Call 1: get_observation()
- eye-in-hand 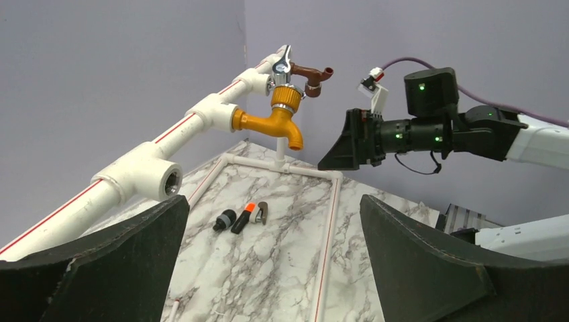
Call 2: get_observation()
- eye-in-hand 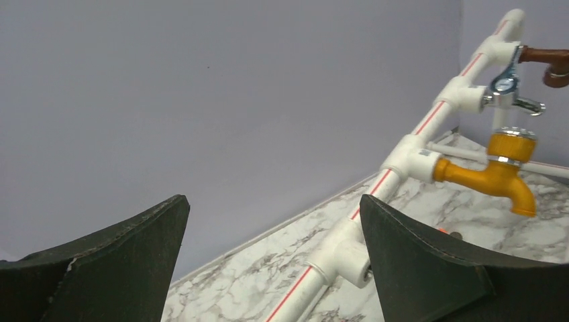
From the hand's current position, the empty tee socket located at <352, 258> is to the right.
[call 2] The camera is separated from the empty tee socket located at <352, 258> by 267 millimeters.
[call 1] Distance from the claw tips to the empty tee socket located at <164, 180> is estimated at 148 millimeters.
